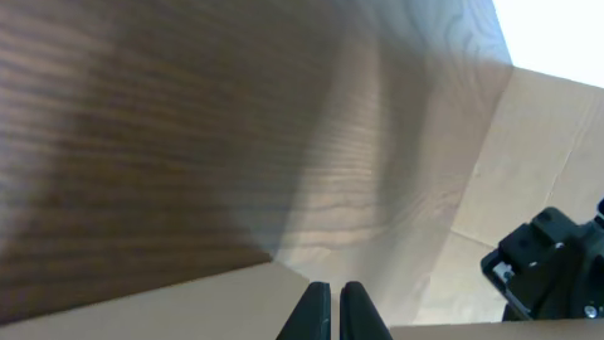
Depth to the spot at pixel column 206, row 58, please.
A. 17.5 inches B. 7.5 inches C. 11.4 inches
Answer: B
How far is the spot at pixel column 154, row 185 from me, looking through this camera?
A. 7.6 inches B. 4.7 inches
Answer: A
i need the depth for the spot at pixel column 57, row 100
A. 3.4 inches B. 5.7 inches C. 1.2 inches D. 2.0 inches
Answer: B
How far is the spot at pixel column 68, row 320 from where the picture was taken?
A. 14.0 inches B. 28.5 inches C. 57.8 inches D. 6.9 inches
Answer: D
